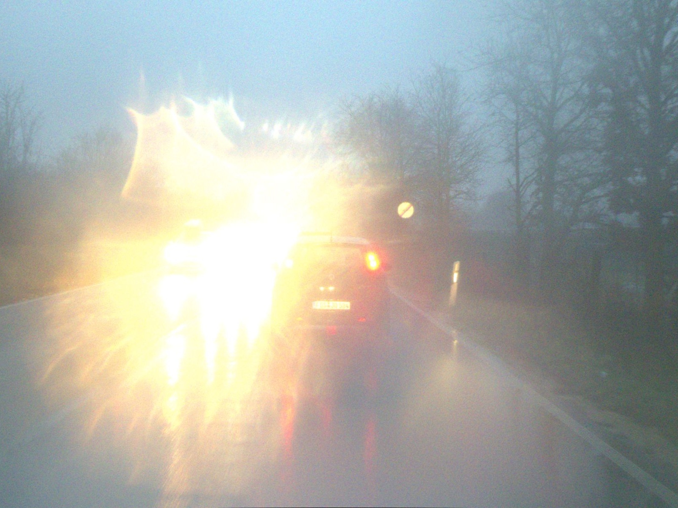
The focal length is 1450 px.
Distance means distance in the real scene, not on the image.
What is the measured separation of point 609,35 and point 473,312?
627 centimetres

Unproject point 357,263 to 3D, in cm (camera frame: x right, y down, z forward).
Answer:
(24, 12, 1931)

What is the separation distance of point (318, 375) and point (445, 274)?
10.3 metres

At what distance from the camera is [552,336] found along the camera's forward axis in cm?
1950

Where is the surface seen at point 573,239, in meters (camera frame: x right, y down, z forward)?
(6.17, -0.38, 38.31)

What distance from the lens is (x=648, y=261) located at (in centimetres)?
2853

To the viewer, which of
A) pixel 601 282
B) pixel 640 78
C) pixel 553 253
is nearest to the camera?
pixel 640 78

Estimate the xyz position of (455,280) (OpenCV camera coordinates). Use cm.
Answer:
(234, 52, 2918)

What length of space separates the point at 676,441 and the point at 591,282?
2497 cm

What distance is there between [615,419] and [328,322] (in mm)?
7275

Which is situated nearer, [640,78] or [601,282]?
[640,78]

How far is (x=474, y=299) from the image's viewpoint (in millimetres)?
29211

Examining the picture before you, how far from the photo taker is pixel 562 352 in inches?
722

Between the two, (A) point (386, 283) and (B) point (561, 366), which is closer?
(B) point (561, 366)

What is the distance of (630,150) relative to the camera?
28702mm

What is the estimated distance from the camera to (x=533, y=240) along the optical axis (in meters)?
44.9

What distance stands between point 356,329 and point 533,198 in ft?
87.1

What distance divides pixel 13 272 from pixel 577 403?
17.8 metres

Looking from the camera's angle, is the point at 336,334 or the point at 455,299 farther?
the point at 455,299

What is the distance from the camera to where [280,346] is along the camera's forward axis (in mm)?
19232

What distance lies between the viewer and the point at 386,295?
19272 millimetres

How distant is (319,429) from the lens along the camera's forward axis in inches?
758

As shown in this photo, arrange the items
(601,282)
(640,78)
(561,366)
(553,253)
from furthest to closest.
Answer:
1. (553,253)
2. (601,282)
3. (640,78)
4. (561,366)
